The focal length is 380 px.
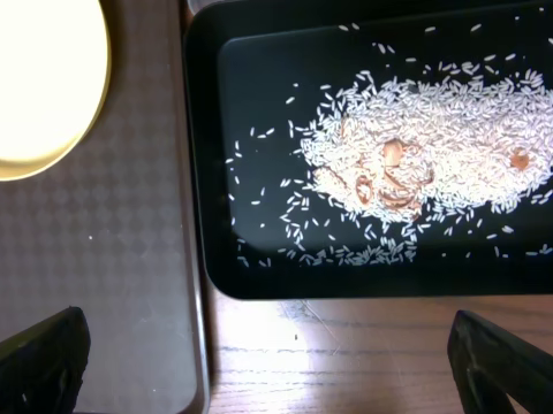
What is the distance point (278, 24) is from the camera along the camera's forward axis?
24.9 cm

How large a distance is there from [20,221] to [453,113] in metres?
0.340

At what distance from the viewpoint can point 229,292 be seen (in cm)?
24.8

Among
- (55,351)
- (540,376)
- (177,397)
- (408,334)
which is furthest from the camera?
(177,397)

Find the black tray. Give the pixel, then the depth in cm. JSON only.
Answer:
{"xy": [210, 137], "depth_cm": 26.0}

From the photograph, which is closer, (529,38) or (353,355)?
(529,38)

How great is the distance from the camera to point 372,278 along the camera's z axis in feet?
0.876

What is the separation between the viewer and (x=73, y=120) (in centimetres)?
27.8

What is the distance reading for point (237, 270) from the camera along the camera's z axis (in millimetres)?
279

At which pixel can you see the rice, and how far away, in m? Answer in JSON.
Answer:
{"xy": [440, 127], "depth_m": 0.252}

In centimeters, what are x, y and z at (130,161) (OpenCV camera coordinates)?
(-11.1, -3.5, 28.0)

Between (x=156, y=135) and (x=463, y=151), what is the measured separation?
0.217 metres

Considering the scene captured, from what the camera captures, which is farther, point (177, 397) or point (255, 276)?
point (177, 397)

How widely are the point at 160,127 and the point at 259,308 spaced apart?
157mm

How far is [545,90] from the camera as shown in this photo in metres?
0.243

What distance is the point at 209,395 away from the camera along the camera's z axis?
0.999ft

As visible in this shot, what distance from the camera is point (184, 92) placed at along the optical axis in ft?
0.794

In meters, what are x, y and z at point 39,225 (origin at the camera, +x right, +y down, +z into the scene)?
(-0.194, 0.016, 0.297)

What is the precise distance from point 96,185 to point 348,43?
0.702 feet
